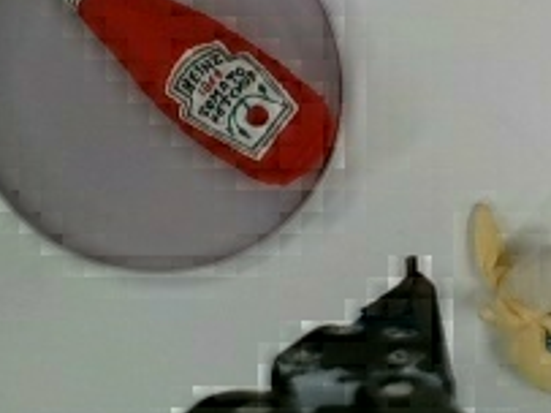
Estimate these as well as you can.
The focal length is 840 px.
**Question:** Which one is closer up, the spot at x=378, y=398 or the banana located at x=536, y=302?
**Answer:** The spot at x=378, y=398

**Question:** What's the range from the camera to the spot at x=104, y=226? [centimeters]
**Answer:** 57.8 centimeters

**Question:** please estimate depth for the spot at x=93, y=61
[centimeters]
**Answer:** 58.3 centimeters

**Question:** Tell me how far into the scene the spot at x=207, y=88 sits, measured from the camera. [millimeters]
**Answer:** 531 millimeters

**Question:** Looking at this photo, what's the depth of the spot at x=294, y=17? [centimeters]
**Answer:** 56.9 centimeters

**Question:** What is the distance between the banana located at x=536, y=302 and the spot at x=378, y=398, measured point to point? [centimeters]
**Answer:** 46.3 centimeters

